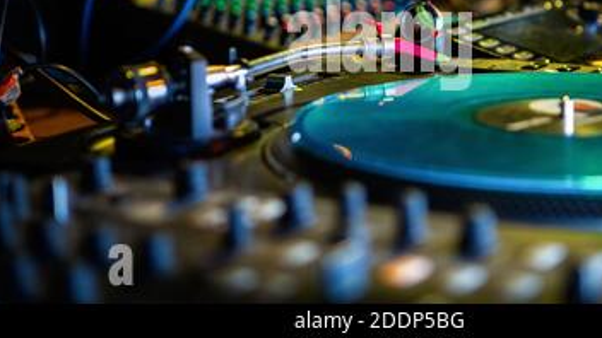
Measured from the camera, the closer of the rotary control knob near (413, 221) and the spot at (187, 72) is the rotary control knob near (413, 221).
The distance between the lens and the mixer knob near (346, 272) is 469 millimeters.
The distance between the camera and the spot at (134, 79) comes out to 560 millimeters.
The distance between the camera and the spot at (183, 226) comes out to 503 millimeters.
